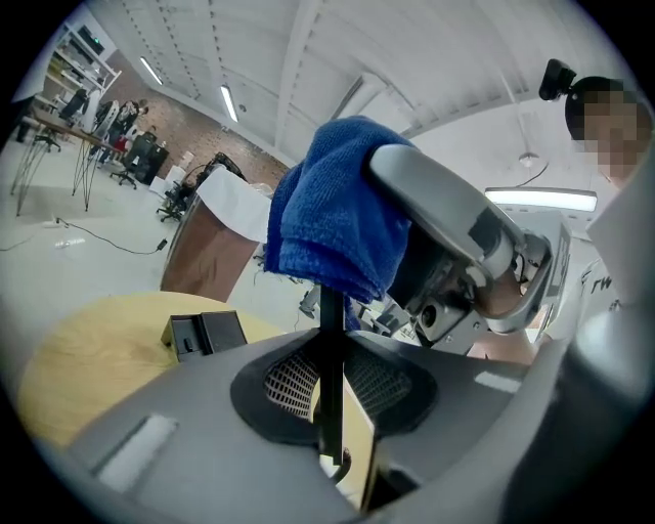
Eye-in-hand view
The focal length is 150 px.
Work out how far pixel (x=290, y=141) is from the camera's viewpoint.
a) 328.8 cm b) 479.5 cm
a
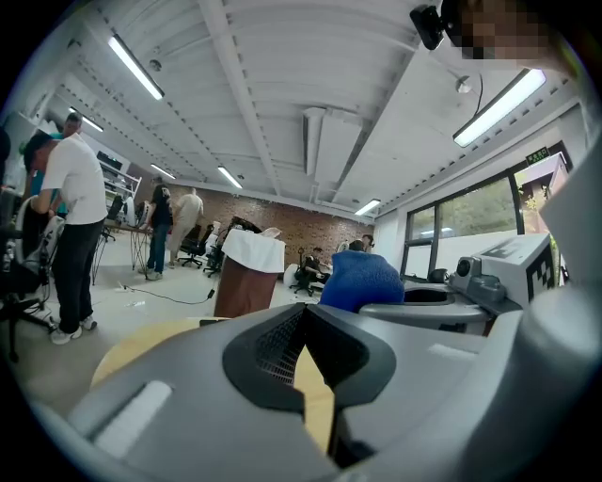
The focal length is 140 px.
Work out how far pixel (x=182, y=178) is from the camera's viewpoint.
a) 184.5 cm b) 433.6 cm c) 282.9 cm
b
